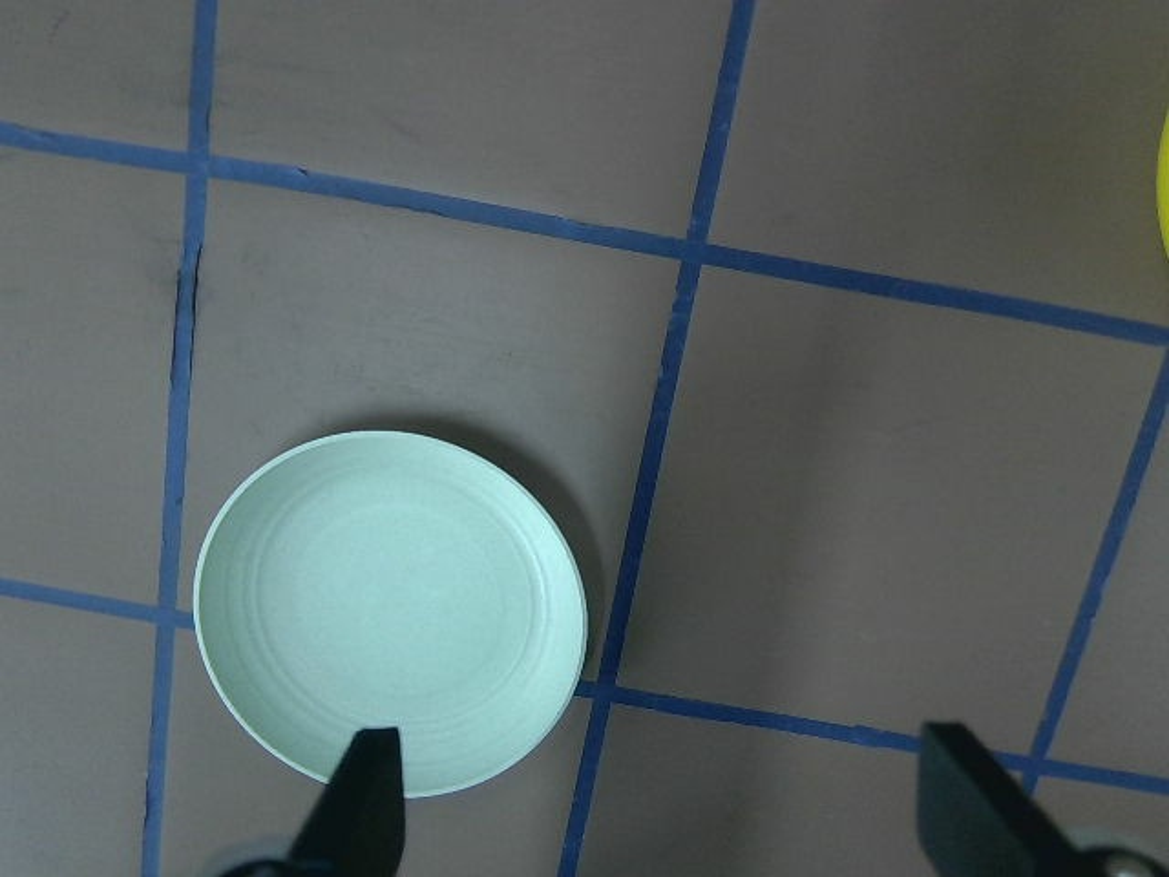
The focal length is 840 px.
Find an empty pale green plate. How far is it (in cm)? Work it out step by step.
Position in the image: (388, 612)
Edge pixels: (194, 576), (585, 647)
Apparent size = √((585 - 194)² + (647 - 576)²) = 397 px
Real size ≈ 20.0 cm
Distance from the camera = focal length × real size / apparent size = 840 × 20.0 / 397 = 42.3 cm
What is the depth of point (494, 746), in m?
0.450
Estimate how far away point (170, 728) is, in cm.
47.3
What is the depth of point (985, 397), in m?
0.420
